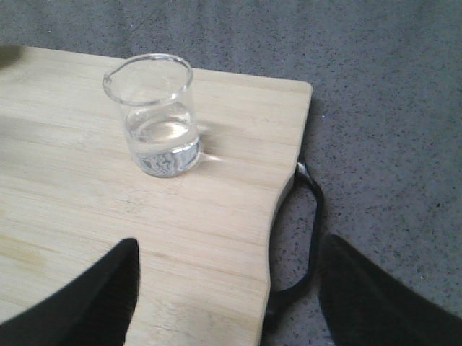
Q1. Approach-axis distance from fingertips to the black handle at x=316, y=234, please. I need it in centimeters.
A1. 7.2

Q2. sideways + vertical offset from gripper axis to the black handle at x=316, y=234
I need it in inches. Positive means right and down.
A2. 1.8, 1.3

